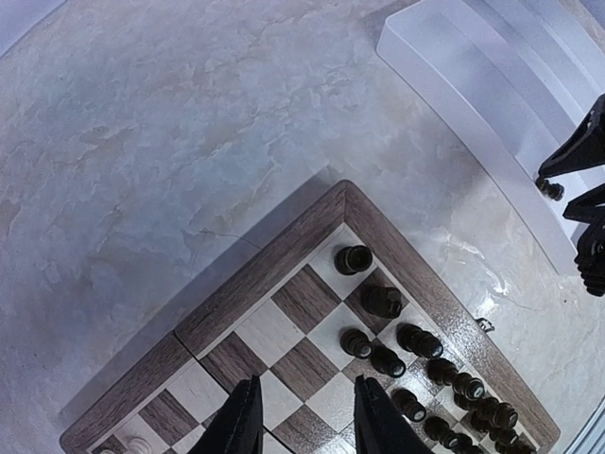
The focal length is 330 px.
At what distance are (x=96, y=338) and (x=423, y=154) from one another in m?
0.28

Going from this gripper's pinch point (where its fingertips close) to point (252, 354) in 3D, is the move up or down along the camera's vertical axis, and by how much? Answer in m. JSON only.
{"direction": "down", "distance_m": 0.023}

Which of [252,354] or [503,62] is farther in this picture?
[503,62]

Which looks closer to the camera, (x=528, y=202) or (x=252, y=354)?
(x=252, y=354)

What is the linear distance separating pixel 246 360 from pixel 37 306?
17.8cm

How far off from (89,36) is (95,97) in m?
0.08

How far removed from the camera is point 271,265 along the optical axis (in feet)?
0.64

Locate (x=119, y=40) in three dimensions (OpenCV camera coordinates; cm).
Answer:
(-16.8, -17.1, 24.0)

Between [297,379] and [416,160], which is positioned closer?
[297,379]

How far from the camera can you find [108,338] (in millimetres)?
202

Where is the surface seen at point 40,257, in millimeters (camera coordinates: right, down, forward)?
(-209, 24, 207)

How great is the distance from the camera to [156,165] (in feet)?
0.74

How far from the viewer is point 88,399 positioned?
193 millimetres

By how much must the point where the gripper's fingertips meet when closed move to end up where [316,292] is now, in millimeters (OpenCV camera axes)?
(6, -13, 99)

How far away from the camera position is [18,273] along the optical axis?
0.665 feet

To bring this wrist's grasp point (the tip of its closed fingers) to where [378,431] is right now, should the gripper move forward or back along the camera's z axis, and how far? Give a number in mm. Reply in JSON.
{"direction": "back", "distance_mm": 29}

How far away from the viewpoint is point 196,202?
222mm

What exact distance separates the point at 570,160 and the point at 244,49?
0.853ft

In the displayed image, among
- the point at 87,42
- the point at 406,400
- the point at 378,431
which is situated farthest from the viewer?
the point at 87,42

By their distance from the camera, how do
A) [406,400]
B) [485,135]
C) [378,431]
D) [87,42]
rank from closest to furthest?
[378,431]
[406,400]
[485,135]
[87,42]

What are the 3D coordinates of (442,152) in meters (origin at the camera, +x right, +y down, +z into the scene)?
(0.108, -0.058, 0.241)

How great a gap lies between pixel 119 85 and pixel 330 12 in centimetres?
19.4

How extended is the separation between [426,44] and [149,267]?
0.29 meters

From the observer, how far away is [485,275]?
0.23 meters

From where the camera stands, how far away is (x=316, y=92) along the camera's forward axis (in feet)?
0.79

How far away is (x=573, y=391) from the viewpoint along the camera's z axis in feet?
0.71

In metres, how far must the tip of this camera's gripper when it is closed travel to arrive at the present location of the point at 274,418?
0.11
